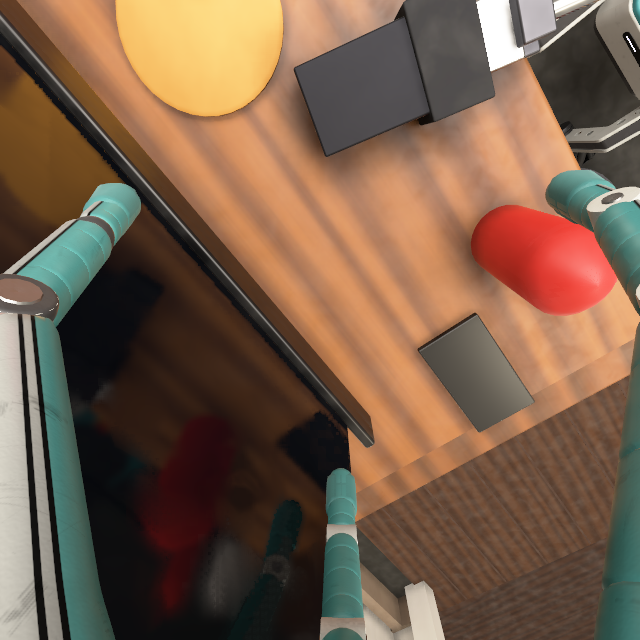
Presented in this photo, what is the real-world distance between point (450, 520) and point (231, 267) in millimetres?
1768

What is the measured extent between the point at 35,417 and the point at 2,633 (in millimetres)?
28

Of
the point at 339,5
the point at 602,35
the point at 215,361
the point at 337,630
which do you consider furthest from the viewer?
the point at 602,35

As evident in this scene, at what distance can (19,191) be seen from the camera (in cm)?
16.8

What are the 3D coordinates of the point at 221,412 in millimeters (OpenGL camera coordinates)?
(-47, -44, -196)

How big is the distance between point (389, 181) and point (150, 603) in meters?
0.370

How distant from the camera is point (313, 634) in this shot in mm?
161

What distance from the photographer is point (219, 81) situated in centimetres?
35.7

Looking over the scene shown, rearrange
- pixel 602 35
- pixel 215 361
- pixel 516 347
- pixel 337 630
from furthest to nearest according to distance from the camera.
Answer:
pixel 602 35 → pixel 516 347 → pixel 215 361 → pixel 337 630

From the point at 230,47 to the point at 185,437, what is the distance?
1.095ft

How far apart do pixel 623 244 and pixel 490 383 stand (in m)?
0.405

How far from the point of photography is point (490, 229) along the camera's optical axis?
0.378 m

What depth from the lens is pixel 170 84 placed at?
0.358 m

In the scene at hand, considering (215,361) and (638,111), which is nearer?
(215,361)

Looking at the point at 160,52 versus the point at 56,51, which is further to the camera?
the point at 160,52

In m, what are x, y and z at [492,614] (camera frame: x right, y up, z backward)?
(0.818, -1.396, -1.940)

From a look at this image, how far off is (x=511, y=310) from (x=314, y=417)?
0.276m

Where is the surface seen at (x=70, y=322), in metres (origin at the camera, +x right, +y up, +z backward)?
(-0.091, -0.001, -0.150)

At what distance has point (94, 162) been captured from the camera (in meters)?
0.235

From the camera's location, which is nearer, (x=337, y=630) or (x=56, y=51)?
(x=337, y=630)

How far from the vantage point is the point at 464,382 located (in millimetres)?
470

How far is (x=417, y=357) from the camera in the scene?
467 millimetres

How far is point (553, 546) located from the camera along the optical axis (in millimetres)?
1761
